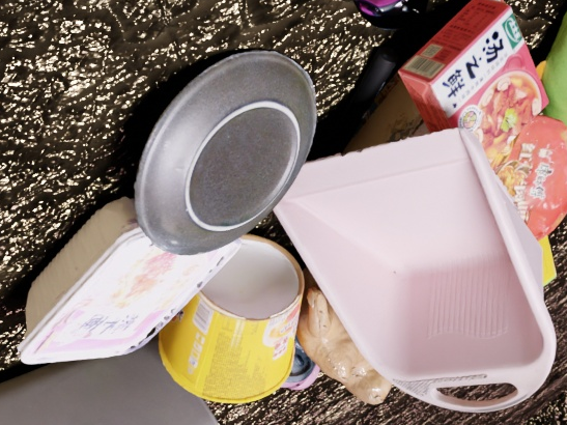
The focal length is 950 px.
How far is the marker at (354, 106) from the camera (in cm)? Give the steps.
Edge pixels: (394, 50), (318, 155)
Actual size across the view ≈ 11.4 cm
Apparent size = sqrt((394 - 318)^2 + (155 - 50)^2) = 130 px
Depth = focal length * actual size / apparent size = 950 * 11.4 / 130 = 83.3 cm
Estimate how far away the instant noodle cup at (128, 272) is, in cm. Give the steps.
Edge pixels: (21, 360), (237, 241)
Actual size across the view ≈ 21.0 cm
Apparent size = sqrt((237 - 21)^2 + (360 - 241)^2) = 247 px
Depth = focal length * actual size / apparent size = 950 * 21.0 / 247 = 80.8 cm
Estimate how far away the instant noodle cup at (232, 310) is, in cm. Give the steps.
Edge pixels: (296, 260), (184, 389)
Actual size across the view ≈ 16.5 cm
Apparent size = sqrt((296 - 184)^2 + (389 - 260)^2) = 171 px
Depth = focal length * actual size / apparent size = 950 * 16.5 / 171 = 91.7 cm
